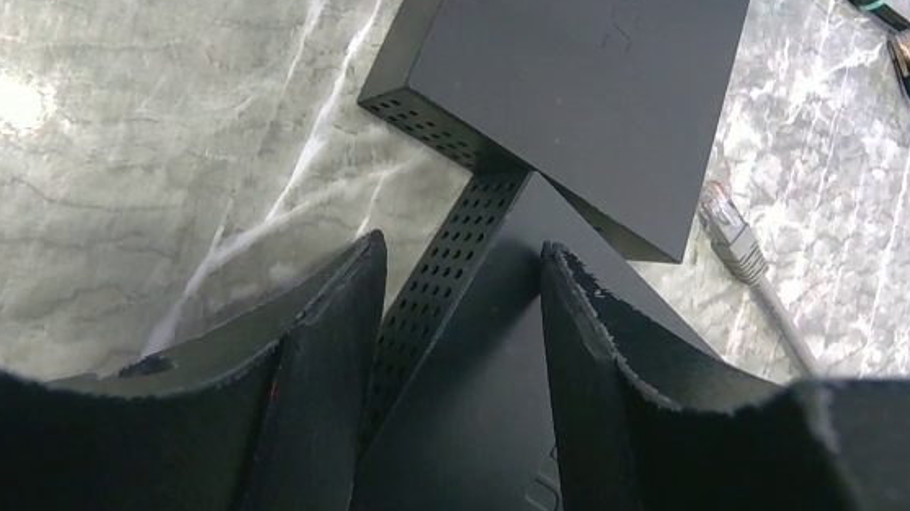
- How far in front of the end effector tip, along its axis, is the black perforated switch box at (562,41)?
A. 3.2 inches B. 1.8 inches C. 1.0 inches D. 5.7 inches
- B
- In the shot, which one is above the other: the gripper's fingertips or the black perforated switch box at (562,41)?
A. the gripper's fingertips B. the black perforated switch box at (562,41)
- B
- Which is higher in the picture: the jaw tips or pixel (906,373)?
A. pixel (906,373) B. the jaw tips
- B
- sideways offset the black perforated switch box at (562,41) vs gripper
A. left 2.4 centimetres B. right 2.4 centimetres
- B
